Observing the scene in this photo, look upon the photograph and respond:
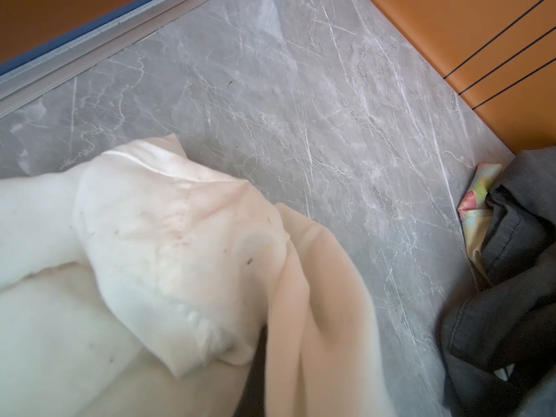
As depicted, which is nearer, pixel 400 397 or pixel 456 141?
pixel 400 397

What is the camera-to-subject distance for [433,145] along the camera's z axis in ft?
1.029

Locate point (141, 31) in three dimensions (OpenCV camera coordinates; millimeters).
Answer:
(-126, -154, 216)

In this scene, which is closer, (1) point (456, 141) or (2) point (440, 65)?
(1) point (456, 141)

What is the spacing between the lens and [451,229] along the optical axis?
11.18 inches

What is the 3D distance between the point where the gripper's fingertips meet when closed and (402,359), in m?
0.188

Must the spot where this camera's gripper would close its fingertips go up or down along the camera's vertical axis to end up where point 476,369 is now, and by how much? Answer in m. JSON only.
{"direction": "down", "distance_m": 0.083}

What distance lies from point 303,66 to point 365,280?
231 millimetres

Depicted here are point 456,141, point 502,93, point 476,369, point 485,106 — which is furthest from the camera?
point 485,106

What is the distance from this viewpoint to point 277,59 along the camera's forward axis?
0.850 ft

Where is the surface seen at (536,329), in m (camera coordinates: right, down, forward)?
(0.211, 0.092, 0.189)

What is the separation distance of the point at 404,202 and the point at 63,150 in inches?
12.57

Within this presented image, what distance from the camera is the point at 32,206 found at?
9.8cm

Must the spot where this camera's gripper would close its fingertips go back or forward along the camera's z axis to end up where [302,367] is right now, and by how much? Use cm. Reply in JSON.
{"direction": "back", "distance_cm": 2.0}

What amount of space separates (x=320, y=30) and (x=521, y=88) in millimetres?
328

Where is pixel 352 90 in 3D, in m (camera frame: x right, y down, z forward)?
(0.092, -0.137, 0.288)

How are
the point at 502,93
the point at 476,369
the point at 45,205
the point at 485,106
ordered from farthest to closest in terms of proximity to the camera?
the point at 485,106, the point at 502,93, the point at 476,369, the point at 45,205

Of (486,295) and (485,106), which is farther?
(485,106)

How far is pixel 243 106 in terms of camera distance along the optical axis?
0.752 ft

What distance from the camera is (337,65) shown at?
290mm

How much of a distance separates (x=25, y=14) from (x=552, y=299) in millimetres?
494

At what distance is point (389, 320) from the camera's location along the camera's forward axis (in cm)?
22.4

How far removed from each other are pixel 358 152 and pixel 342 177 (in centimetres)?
4.1

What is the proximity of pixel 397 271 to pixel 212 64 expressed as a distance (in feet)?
0.888

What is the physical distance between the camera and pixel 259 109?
0.235 m

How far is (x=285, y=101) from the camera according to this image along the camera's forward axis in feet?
0.813

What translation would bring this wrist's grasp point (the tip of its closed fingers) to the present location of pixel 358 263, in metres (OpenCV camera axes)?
(0.079, 0.001, 0.133)
